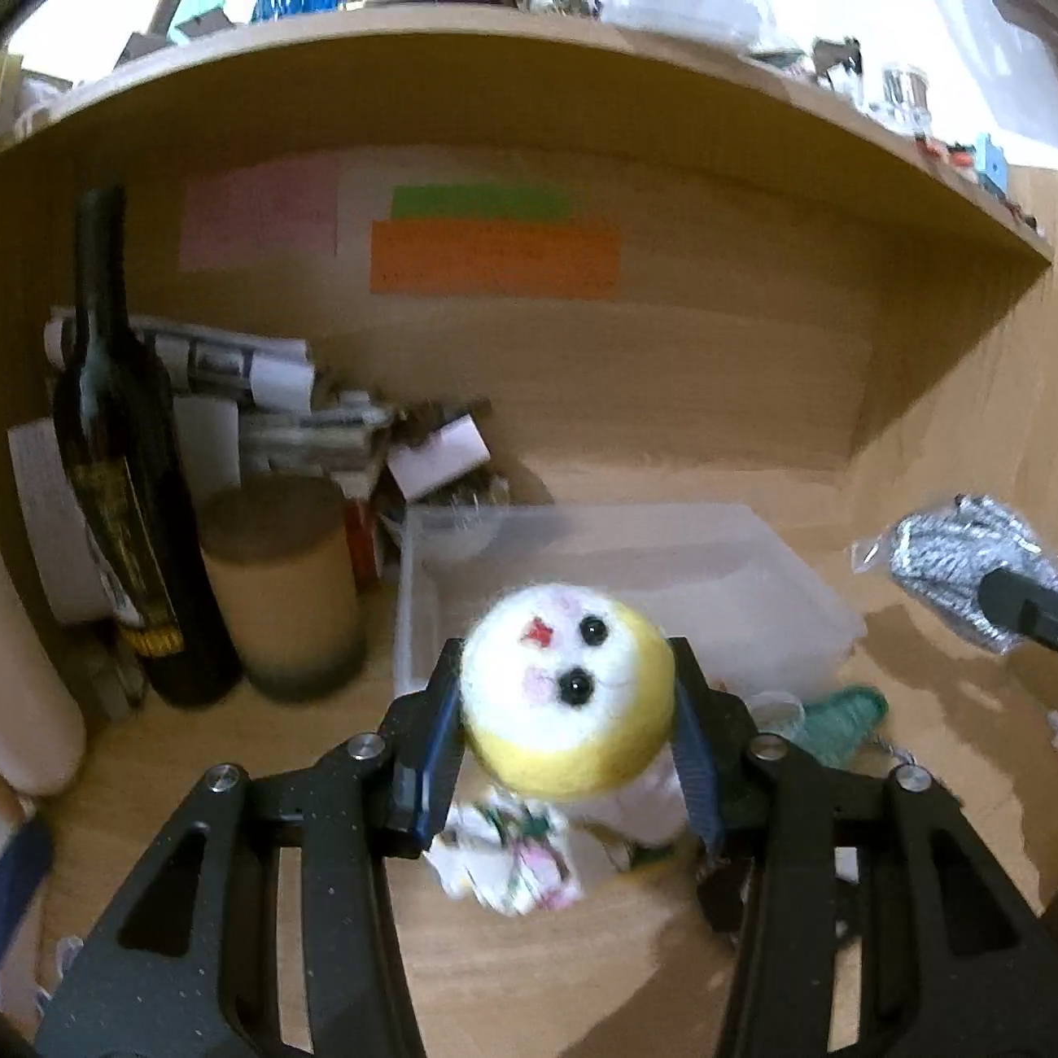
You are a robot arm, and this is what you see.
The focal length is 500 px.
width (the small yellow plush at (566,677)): 0.042 m.
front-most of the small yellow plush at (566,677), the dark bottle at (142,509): The small yellow plush.
